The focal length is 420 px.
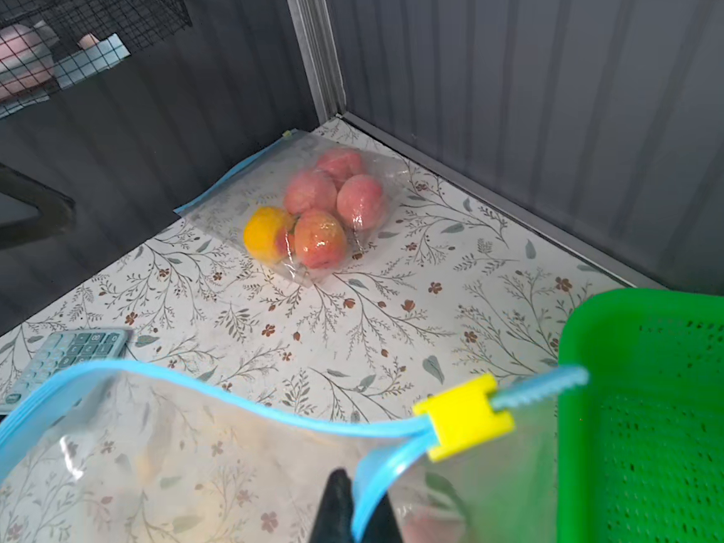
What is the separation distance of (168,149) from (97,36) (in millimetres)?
219

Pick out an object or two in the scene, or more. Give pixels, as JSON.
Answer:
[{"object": "yellow slider", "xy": [464, 416]}]

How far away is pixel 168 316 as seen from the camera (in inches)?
22.69

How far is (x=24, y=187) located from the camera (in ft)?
0.569

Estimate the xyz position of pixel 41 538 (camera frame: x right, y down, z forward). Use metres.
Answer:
(-0.322, 0.250, 0.432)

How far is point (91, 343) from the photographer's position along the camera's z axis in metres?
0.553

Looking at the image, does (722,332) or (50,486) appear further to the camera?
(50,486)

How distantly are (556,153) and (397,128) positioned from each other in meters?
0.304

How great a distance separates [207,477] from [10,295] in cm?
45.2

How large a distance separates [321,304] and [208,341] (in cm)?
15.1

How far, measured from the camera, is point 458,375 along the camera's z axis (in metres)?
0.452

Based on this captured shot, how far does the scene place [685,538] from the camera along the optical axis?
33.7cm

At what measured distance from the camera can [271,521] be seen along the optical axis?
1.320 feet

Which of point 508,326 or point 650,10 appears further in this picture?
point 508,326

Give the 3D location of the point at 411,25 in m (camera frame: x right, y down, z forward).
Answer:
(0.066, -0.309, 0.554)

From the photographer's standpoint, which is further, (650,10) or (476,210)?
(476,210)

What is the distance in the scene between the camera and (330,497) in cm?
8.5

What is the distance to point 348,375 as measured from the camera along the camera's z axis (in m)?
0.476
